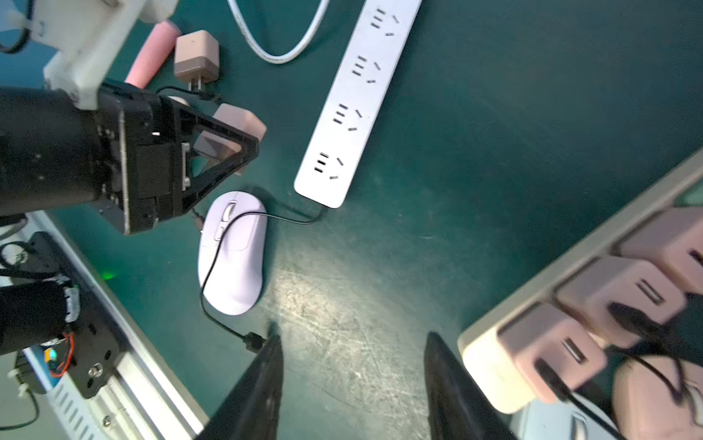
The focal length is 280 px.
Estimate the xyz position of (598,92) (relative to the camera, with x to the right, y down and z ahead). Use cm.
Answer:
(19.7, -9.5, 22.0)

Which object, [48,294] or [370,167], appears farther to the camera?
[48,294]

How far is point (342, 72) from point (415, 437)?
28.9cm

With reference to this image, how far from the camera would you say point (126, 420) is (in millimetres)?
315

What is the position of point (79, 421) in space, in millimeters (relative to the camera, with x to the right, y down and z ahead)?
(-304, 209, 331)

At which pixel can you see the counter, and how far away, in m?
[513, 132], 0.234 m

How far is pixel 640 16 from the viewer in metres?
0.214

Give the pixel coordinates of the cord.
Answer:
(293, 219)

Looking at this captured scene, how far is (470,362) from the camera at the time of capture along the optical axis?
0.213 meters

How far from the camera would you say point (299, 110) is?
28.6 centimetres

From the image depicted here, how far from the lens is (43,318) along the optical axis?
30.5cm

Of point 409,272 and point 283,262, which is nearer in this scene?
point 409,272

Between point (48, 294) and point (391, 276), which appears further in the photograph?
point (48, 294)

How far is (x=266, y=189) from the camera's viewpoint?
291 millimetres

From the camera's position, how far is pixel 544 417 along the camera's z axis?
199 mm

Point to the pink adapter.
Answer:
(237, 126)

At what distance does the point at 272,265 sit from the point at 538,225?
23.7 cm

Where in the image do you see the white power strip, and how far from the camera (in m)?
[363, 76], 0.238 m

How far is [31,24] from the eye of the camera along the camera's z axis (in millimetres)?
111

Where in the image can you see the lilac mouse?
[230,258]

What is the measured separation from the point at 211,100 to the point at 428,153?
0.815 ft

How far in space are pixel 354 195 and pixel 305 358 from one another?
0.147 meters
